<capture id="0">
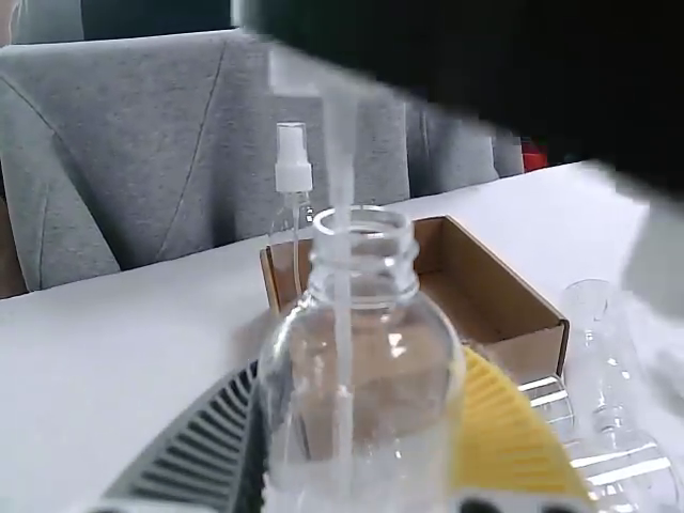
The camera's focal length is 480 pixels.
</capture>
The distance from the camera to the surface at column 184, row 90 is 44cm.
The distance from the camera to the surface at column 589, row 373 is 31cm.
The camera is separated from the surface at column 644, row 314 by 36cm.
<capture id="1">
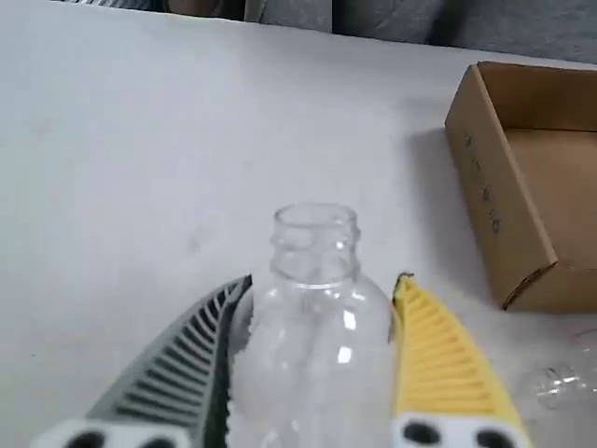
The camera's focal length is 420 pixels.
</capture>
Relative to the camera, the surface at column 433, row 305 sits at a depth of 11cm.
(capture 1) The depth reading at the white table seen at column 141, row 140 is 33cm.
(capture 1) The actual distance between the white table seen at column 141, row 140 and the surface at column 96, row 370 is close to 18cm.
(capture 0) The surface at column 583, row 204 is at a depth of 53cm.
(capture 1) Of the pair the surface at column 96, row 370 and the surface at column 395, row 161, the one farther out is the surface at column 395, row 161.
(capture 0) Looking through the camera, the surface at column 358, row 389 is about 12cm away.
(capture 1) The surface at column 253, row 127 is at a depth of 35cm.
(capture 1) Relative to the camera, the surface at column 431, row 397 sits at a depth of 8cm.
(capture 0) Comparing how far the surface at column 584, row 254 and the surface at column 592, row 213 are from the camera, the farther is the surface at column 592, row 213.
